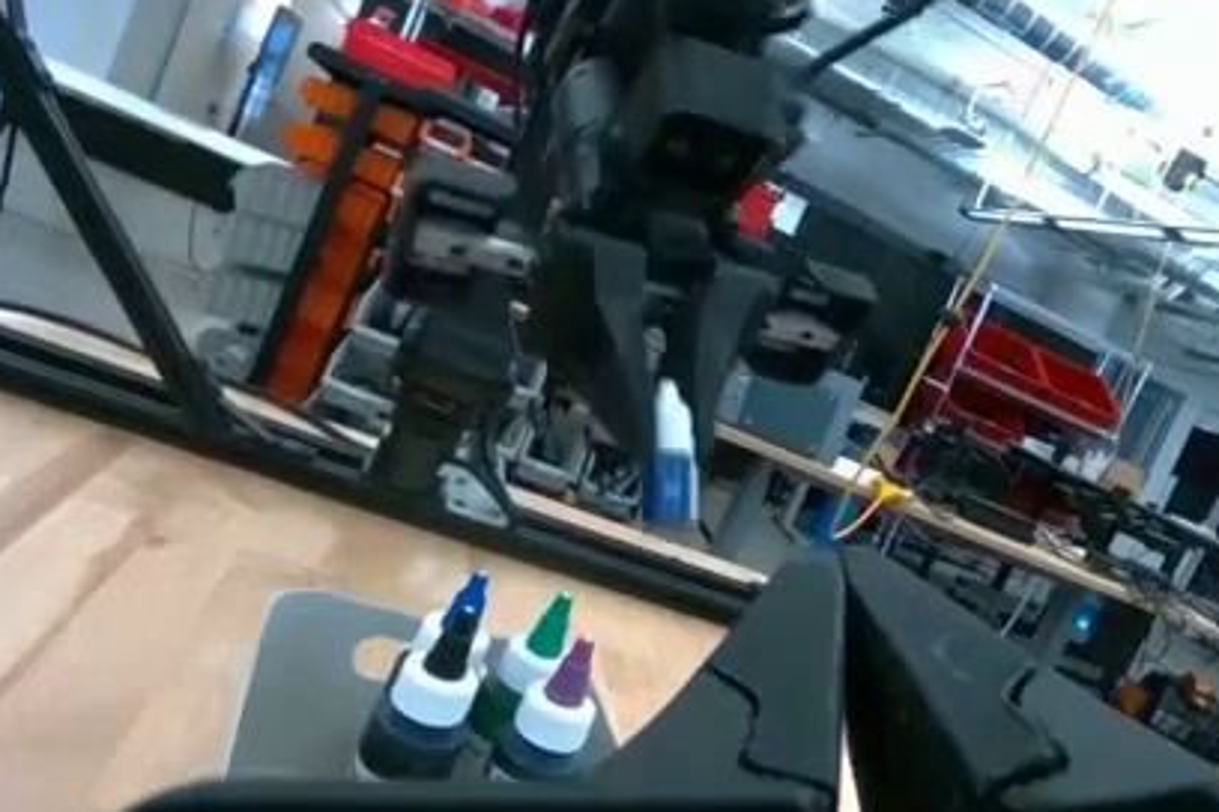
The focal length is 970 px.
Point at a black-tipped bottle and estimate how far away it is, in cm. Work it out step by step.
Location: (416, 735)
Edge pixels: (390, 681), (468, 719)
Size in the image = sqrt((468 - 390)^2 + (719 - 681)^2) = 87 px
Real size: about 3.0 cm
Depth = focal length * real size / size in the image = 970 * 3.0 / 87 = 33.4 cm
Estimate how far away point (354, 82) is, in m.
2.407
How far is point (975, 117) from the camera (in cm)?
499.8
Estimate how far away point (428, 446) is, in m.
0.735
